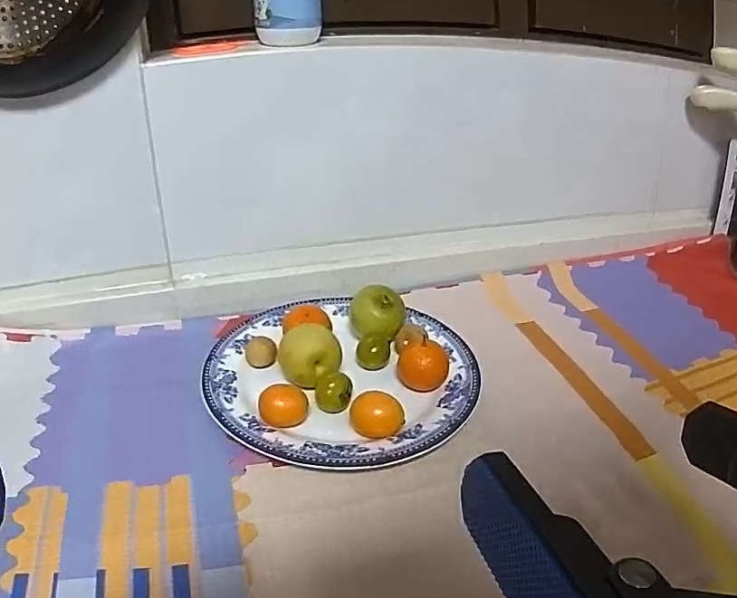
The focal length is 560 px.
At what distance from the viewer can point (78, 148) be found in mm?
409

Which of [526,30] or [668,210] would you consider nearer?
[526,30]

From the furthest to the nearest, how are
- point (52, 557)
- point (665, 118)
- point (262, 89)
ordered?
point (665, 118), point (262, 89), point (52, 557)

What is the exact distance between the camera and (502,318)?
0.53 meters

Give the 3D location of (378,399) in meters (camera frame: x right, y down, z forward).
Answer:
(0.008, 0.069, 0.380)

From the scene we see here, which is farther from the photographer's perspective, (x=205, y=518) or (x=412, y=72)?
(x=412, y=72)

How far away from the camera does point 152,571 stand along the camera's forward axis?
27.4 centimetres

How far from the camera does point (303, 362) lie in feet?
1.35

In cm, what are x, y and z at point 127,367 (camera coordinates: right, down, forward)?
(-20.4, 6.0, 44.0)

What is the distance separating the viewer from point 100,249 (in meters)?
0.46

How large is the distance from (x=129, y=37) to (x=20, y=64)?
3.54 inches

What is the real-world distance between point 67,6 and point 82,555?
37.8cm

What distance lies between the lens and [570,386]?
1.458 feet

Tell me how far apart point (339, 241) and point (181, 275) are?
0.505ft

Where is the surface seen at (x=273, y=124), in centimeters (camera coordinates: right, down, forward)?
(-7.7, -15.1, 45.8)

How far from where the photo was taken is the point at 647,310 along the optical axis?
0.56 meters

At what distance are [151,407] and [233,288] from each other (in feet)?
0.48

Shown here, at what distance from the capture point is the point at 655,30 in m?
0.61

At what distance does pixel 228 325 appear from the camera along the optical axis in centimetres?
49.6

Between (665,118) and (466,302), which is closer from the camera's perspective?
(466,302)

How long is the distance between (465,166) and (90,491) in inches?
17.26

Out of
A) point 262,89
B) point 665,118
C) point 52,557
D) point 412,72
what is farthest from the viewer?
point 665,118

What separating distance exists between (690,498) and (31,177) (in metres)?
0.58
